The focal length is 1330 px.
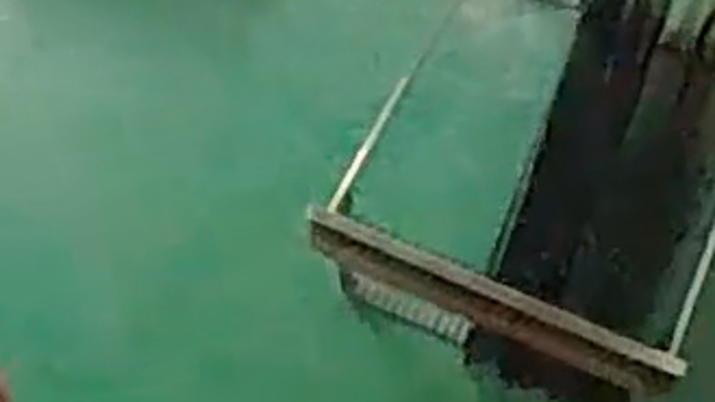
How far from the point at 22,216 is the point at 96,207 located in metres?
0.100

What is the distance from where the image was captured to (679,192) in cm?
181.6

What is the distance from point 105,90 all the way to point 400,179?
1.465 ft

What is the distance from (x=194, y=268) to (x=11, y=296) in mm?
241

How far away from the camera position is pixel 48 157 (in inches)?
73.63

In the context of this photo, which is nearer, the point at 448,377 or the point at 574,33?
the point at 448,377

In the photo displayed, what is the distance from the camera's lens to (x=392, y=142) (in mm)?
1859

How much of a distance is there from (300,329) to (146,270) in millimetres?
230

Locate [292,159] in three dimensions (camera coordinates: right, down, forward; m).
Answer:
(-0.092, -0.058, 1.877)

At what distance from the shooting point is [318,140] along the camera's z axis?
6.185 feet

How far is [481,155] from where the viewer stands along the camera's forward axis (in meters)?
1.890

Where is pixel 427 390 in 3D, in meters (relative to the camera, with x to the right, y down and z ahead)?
(0.089, 0.241, 1.689)

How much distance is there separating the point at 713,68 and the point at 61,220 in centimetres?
92.0

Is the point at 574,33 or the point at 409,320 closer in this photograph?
the point at 409,320

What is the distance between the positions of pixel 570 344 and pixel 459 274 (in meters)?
0.145

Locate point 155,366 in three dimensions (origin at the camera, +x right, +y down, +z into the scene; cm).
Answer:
(-26.1, 21.3, 172.8)

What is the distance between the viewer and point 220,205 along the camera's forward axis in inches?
72.48

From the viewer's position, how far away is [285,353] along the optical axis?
67.84 inches

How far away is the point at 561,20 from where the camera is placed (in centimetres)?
194.5

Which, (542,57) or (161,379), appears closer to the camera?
(161,379)

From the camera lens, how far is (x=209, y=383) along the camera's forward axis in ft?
5.616
